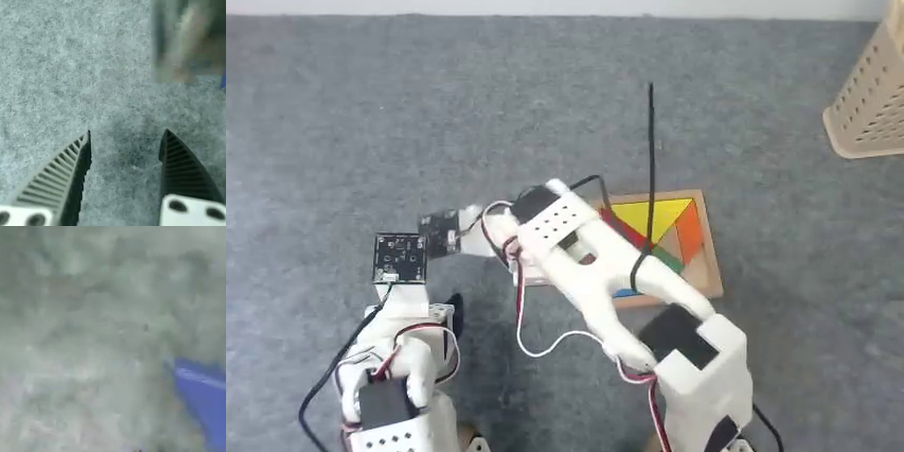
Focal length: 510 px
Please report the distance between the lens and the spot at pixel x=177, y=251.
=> 11.9 centimetres
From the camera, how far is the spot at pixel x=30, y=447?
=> 13.3 centimetres
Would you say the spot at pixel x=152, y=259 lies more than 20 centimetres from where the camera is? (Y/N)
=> N
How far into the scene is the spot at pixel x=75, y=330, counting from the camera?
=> 12.4 centimetres
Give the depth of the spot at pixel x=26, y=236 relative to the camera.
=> 11.9 centimetres
